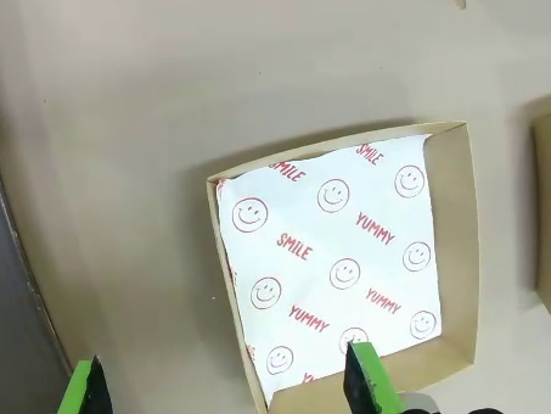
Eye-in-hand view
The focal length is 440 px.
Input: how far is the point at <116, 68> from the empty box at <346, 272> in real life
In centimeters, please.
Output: Approximately 15.9 cm.
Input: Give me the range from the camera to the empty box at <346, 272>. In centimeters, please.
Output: Approximately 23.8 cm.
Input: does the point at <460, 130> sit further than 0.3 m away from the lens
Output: Nope.
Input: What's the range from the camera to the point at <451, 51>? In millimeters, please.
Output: Approximately 227 mm.
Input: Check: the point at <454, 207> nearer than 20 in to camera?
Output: Yep.
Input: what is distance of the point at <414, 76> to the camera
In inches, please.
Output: Approximately 8.9 in.
